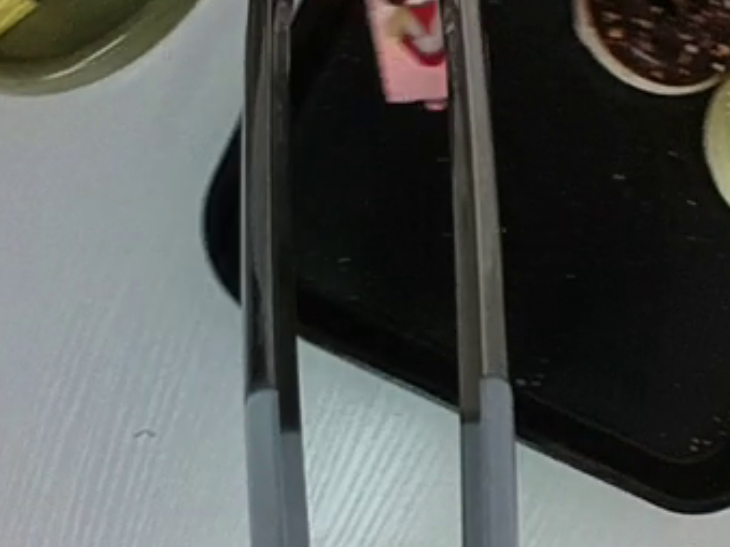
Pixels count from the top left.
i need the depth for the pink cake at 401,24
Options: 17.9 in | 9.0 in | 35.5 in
9.0 in
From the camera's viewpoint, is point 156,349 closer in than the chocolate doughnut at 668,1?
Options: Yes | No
No
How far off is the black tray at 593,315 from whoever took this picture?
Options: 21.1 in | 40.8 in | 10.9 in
10.9 in
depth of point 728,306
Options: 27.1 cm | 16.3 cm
27.1 cm
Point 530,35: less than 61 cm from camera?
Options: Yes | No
Yes
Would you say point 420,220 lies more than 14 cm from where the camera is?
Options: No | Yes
Yes
